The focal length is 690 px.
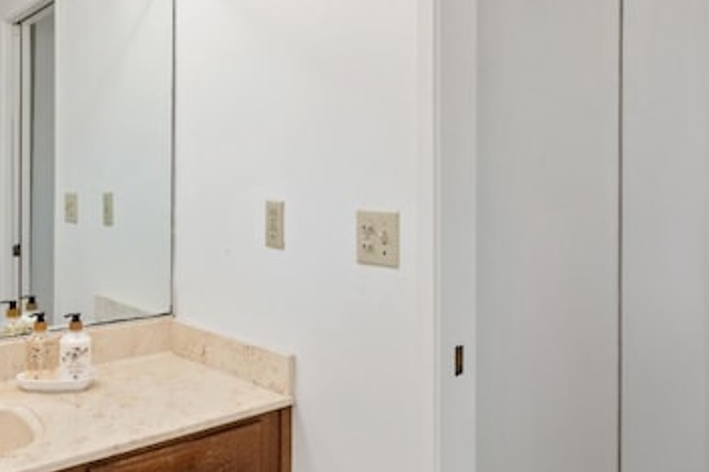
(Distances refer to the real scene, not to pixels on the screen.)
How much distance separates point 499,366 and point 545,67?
0.80 metres

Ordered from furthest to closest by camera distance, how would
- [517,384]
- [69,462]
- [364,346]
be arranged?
[517,384] → [364,346] → [69,462]

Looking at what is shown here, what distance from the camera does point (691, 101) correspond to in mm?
2675

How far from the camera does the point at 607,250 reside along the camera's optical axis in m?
2.16

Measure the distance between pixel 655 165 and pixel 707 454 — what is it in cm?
124

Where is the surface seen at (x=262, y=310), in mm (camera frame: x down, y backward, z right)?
(183, -1687, -230)

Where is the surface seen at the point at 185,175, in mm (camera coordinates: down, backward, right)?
(-171, -1920, -480)

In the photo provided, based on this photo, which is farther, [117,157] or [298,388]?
[117,157]

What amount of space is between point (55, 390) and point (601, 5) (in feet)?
6.10

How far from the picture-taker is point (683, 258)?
2.63 m

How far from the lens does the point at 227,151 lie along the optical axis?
1.77 metres

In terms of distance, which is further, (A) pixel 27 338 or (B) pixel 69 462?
(A) pixel 27 338

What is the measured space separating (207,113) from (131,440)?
90 cm

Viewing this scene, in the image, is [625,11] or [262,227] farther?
[625,11]

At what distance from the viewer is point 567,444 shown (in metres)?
2.01

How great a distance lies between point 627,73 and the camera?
2271mm

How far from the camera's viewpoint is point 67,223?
1.85 m

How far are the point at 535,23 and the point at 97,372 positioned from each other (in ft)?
4.80

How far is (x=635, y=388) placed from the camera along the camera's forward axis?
2351mm

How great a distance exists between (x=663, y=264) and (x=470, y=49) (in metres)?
1.48

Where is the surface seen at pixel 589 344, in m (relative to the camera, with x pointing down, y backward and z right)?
(0.32, -2.09, 0.68)

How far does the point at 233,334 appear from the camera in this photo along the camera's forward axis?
177 cm

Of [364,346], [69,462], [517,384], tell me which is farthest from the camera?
[517,384]
